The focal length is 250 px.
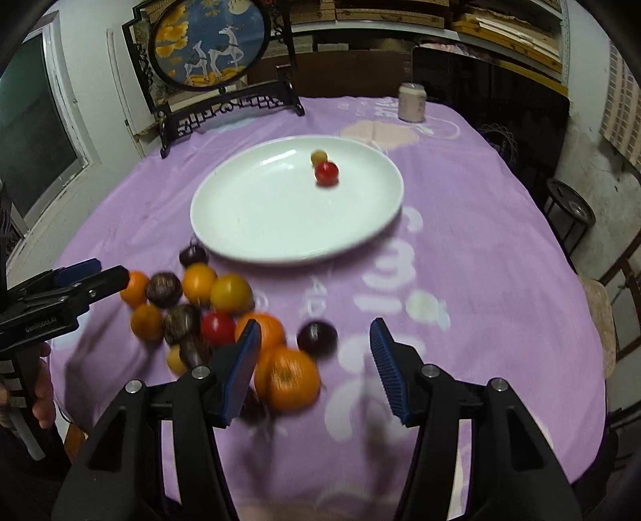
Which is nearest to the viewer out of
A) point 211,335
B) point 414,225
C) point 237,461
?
point 237,461

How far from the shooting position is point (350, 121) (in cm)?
48.9

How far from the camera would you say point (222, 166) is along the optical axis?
1.081 ft

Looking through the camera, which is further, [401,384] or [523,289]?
[523,289]

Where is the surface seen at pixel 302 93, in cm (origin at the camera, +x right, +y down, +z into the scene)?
(-7.9, -88.5, 108.2)

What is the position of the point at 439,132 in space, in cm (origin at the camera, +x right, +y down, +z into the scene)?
(25.8, -27.4, 42.4)

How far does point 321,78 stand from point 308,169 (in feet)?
3.401

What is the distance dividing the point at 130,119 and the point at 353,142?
154.6 centimetres

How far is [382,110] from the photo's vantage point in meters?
0.542

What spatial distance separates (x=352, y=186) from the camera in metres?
0.308

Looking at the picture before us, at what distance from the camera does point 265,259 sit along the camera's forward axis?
0.671ft

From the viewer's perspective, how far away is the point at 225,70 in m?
0.457

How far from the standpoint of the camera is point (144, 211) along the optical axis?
13.58 inches

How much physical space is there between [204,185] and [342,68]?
3.646ft

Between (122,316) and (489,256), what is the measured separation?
41.8 centimetres

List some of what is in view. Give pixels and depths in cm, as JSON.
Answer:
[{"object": "tiny yellow-green fruit", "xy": [319, 156], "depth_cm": 32.9}, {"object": "big orange", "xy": [291, 379], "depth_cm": 14.4}, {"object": "purple tablecloth", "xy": [481, 249], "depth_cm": 22.7}, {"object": "big white plate", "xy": [257, 217], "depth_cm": 28.8}, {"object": "red tomato", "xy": [217, 329], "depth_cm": 17.9}]

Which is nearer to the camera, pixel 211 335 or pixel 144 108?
pixel 211 335

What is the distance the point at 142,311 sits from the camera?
18.5cm
